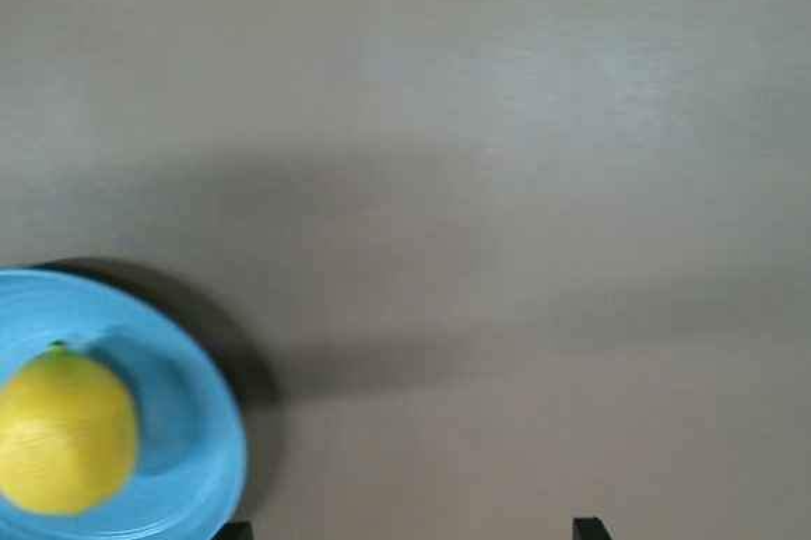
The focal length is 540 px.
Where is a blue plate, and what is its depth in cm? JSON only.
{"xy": [182, 453], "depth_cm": 32.1}
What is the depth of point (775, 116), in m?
0.286
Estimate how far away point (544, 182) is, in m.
0.291
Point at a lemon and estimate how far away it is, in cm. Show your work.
Pixel: (63, 432)
Edge pixels: (69, 350), (69, 515)
Apparent span = 515 - 350 = 165 px
Actual span: about 8.5 cm
Distance from the camera = focal length * actual span / apparent span = 540 * 8.5 / 165 = 27.8 cm
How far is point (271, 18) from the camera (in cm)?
25.8
